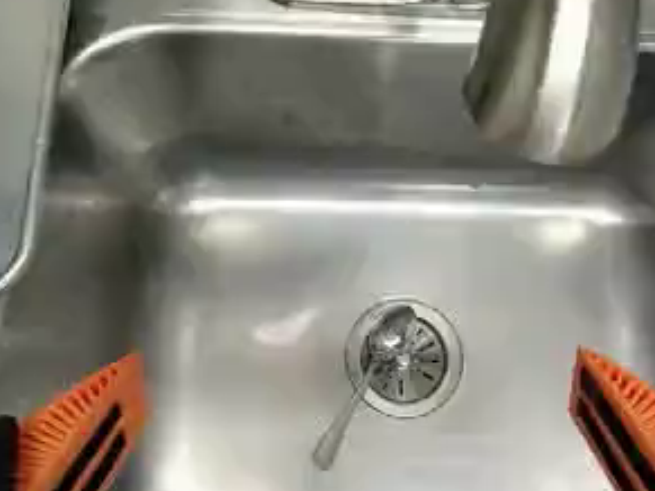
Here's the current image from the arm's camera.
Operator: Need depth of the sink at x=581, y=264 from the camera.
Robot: The sink at x=581, y=264 sits about 54.7 centimetres away.
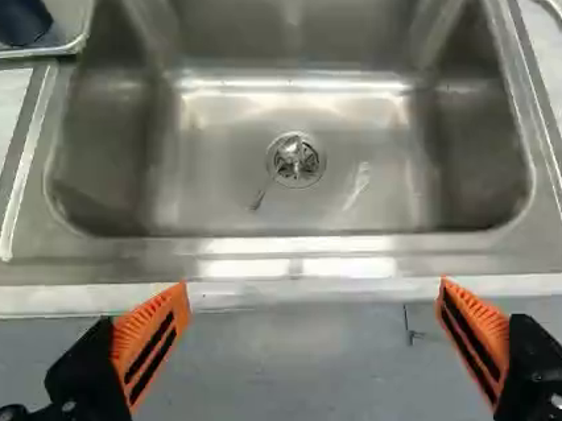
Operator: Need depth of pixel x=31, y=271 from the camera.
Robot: Pixel x=31, y=271 sits about 32.5 centimetres away.
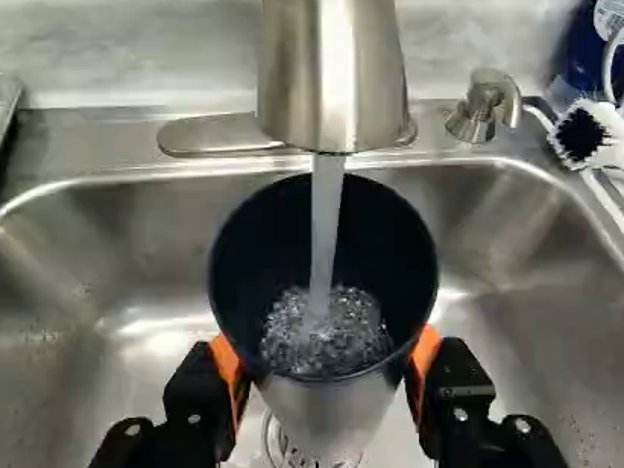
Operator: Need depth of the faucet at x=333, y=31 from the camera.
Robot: The faucet at x=333, y=31 sits about 11.2 centimetres away.
